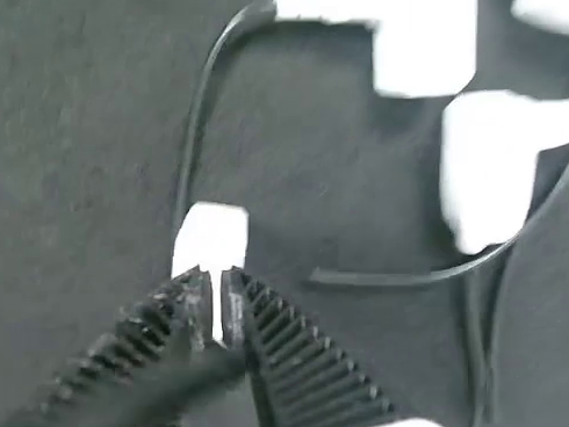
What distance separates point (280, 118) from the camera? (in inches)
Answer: 8 inches.
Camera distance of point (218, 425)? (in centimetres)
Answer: 22 centimetres.
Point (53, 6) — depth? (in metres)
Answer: 0.17 metres.
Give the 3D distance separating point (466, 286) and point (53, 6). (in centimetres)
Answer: 19 centimetres.
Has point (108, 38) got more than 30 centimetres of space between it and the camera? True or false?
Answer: False.
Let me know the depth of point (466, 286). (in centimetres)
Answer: 23 centimetres.
